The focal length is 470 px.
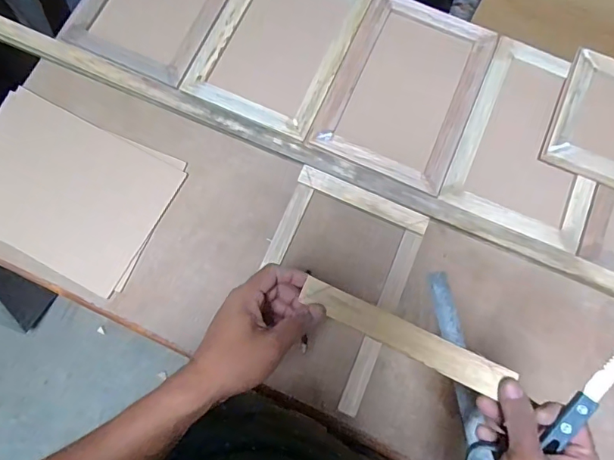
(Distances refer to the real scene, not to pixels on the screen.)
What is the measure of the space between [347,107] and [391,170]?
124 mm

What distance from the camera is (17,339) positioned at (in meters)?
1.326

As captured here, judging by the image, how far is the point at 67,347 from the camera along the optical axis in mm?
1337

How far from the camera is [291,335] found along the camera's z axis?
426mm

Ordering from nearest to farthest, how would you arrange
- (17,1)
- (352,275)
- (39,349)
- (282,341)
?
(282,341) → (352,275) → (17,1) → (39,349)

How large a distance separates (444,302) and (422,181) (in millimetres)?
176

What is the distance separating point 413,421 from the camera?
2.043ft

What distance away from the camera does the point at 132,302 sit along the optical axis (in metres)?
0.639

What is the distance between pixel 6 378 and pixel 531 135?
146.6cm

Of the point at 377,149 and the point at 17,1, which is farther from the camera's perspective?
the point at 17,1

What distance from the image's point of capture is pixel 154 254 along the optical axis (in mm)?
661

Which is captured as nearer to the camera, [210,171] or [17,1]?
[210,171]

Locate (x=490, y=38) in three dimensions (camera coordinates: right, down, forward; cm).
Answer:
(29.1, -30.3, 74.8)

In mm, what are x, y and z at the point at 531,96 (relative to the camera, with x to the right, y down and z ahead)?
(358, -213, 752)

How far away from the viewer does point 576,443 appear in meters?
0.384

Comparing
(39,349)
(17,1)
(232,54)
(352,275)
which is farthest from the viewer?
(39,349)

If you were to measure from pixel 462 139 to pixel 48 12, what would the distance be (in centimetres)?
96.1

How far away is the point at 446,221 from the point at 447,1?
0.527m

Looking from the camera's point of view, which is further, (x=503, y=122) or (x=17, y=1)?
(x=17, y=1)

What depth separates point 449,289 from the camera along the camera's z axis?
669 millimetres

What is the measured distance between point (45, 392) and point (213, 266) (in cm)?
99.4

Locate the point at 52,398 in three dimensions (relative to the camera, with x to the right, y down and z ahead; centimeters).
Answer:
(-73.4, 48.6, 132.8)

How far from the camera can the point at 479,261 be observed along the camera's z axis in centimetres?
67.6
